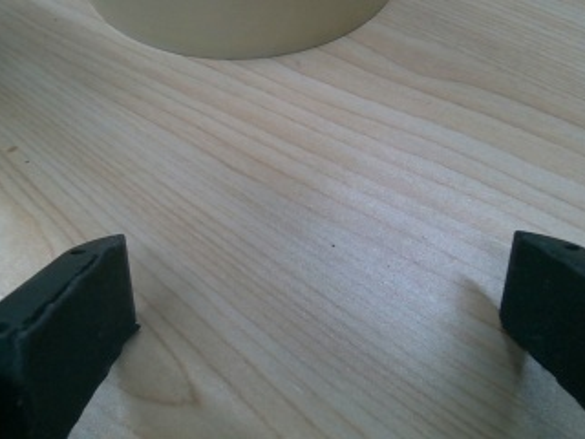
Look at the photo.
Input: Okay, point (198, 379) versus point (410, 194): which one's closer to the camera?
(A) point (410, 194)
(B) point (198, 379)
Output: B
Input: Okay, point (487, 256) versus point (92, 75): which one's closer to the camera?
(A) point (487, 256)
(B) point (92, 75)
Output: A
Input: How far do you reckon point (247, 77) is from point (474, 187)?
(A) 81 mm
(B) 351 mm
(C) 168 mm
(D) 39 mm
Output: A
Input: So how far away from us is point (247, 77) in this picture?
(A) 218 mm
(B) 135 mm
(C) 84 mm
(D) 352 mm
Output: B
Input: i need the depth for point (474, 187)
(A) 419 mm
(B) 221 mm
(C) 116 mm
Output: C
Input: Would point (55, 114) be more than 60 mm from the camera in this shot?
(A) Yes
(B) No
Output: A
